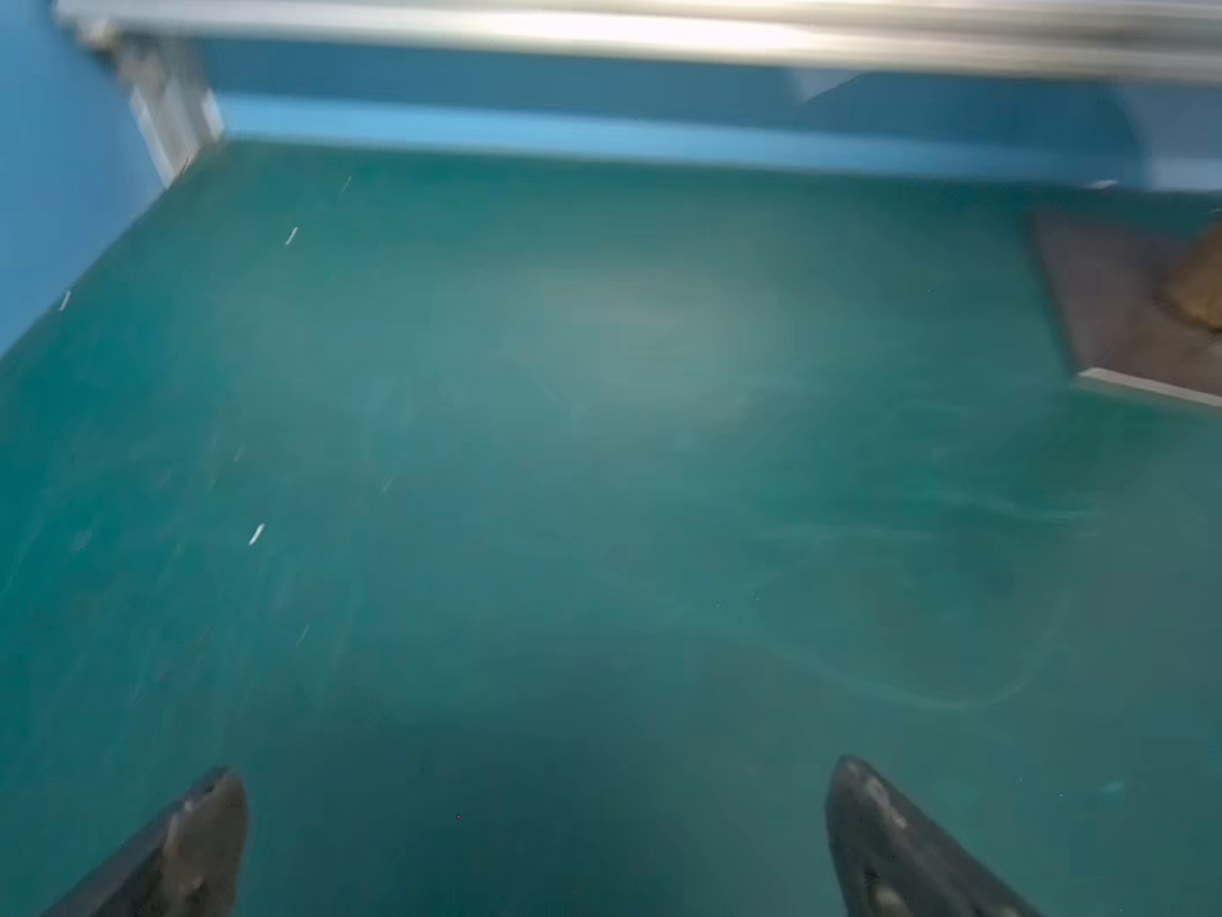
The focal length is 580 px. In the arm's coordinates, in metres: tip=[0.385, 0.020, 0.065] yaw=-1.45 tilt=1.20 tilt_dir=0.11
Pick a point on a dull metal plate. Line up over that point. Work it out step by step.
Dull metal plate: pixel (1203, 375)
Where the gripper would land: (527, 843)
Error right in the image ≈ 0.282 m
Error up in the image ≈ 0.154 m
Image right, in the arm's axes = (cos(yaw), sin(yaw)) = (cos(-1.45), sin(-1.45)) = (0.121, -0.993)
Image up, in the arm's axes = (-sin(yaw), cos(yaw)) = (0.993, 0.121)
Move = error right * image right + error up * image up = 0.282 * (0.121, -0.993) + 0.154 * (0.993, 0.121) = (0.187, -0.261) m
New position = tip + move = (0.385, 0.020) + (0.187, -0.261) = (0.572, -0.241) m
Length of the move = sqrt(0.187^2 + (-0.261)^2) = 0.321 m
Lined up already (within 0.02 m)? 0.321 >= 0.02, so no
